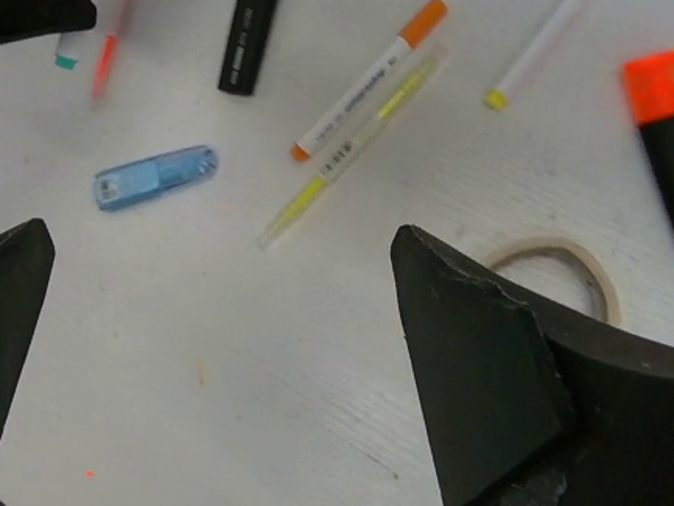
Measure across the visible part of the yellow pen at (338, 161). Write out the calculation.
Physical span ≈ 15.6 cm
Endpoints: (259, 245), (444, 50)
Span in the image = √((444 - 259)² + (245 - 50)²) = 269 px
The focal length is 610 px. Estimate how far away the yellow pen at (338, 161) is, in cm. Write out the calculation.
Depth = focal length × physical span / span in the image = 610 × 15.6 / 269 = 35.4 cm
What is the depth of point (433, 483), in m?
0.312
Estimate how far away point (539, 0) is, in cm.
33.6
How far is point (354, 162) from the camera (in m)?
0.357
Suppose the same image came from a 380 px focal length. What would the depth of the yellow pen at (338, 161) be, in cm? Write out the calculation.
Depth = focal length × physical span / span in the image = 380 × 15.6 / 269 = 22.0 cm
